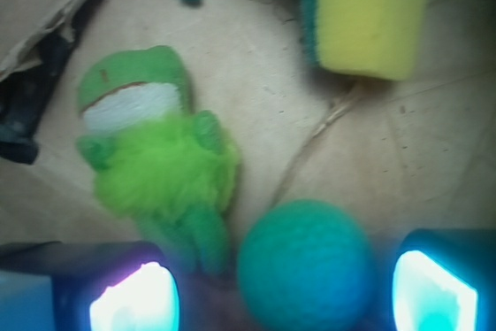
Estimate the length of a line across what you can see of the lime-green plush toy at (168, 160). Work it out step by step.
Physical size: about 4.5 cm
Endpoints: (102, 204), (220, 127)
Size in the image = sqrt((220 - 102)^2 + (204 - 127)^2) = 141 px
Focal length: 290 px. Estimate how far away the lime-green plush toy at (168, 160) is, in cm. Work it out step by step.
Depth = focal length * physical size / size in the image = 290 * 4.5 / 141 = 9.3 cm
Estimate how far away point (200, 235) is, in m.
0.10
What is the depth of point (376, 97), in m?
0.12
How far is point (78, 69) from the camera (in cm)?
12.1
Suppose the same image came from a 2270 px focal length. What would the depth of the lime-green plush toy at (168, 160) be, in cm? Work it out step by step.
Depth = focal length * physical size / size in the image = 2270 * 4.5 / 141 = 72.4 cm
